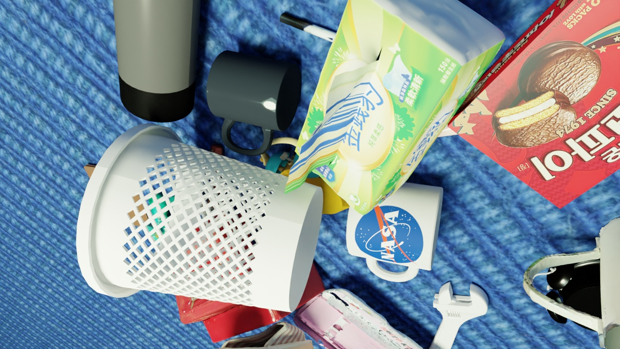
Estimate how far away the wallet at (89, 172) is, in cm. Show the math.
Edges: (89, 163), (131, 217)
Actual size ≈ 11.4 cm
Size in the image = √((131 − 89)² + (217 − 163)²) = 68 px
Focal length ≈ 440 px
Distance = focal length × actual size / size in the image = 440 × 11.4 / 68 = 73.8 cm
